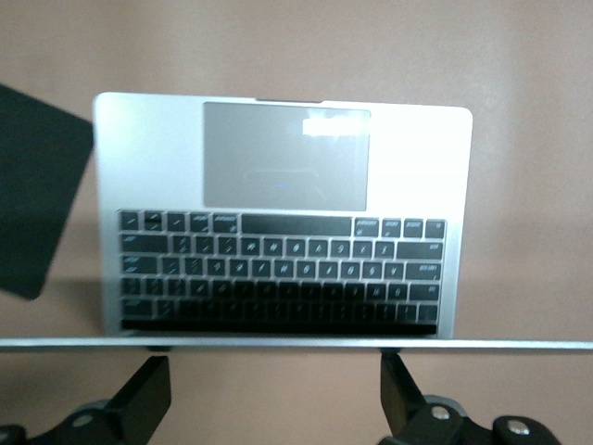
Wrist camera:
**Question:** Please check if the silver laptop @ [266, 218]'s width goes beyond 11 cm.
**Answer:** Yes.

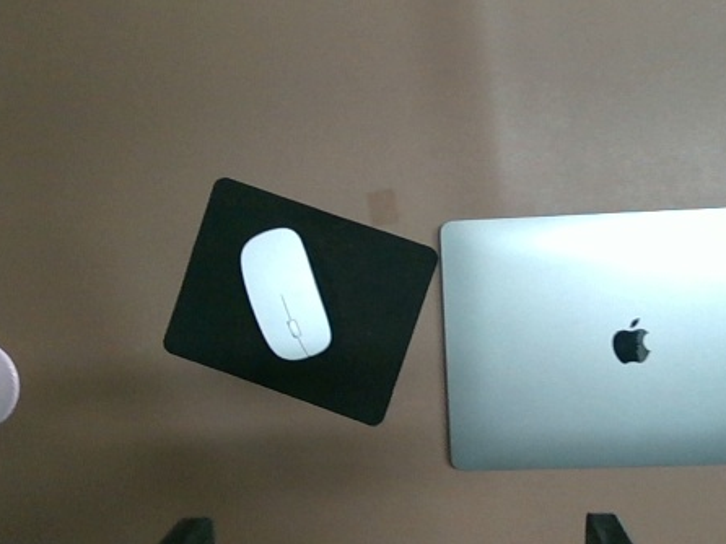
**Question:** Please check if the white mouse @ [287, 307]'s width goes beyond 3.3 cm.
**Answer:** Yes.

